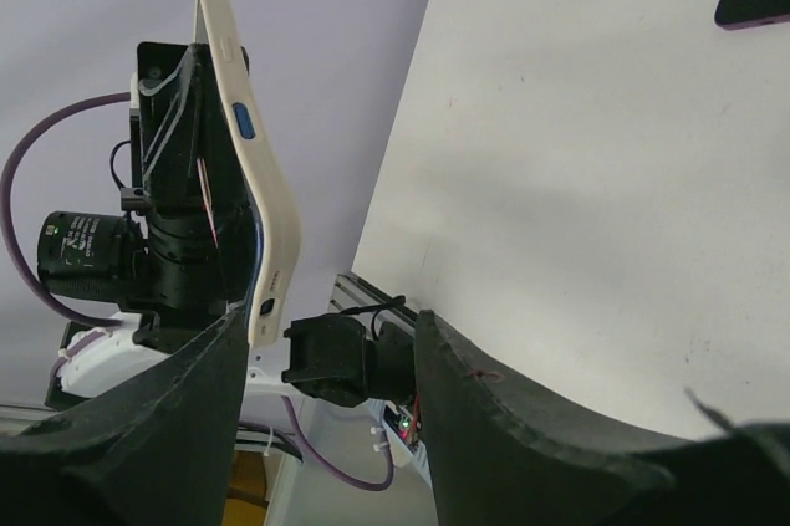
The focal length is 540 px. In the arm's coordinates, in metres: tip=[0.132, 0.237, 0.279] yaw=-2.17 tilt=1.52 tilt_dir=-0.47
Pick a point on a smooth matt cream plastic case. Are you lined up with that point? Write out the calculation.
Smooth matt cream plastic case: at (266, 202)
Spot straight below the gripper: right of the image
Offset right in the image ≈ -0.006 m
Offset up in the image ≈ 0.038 m
Image right, in the arm's axes = (cos(yaw), sin(yaw)) = (cos(-2.17), sin(-2.17)) = (-0.564, -0.826)
Image up, in the arm's axes = (-sin(yaw), cos(yaw)) = (0.826, -0.564)
Move = offset right × image right + offset up × image up = -0.006 × (-0.564, -0.826) + 0.038 × (0.826, -0.564) = (0.035, -0.016) m
Goal = tip + move = (0.132, 0.237) + (0.035, -0.016) = (0.167, 0.221) m
Length of the move = √(0.035² + (-0.016)²) = 0.038 m
Lined up (within 0.02 m)? 0.038 ≥ 0.02, so no
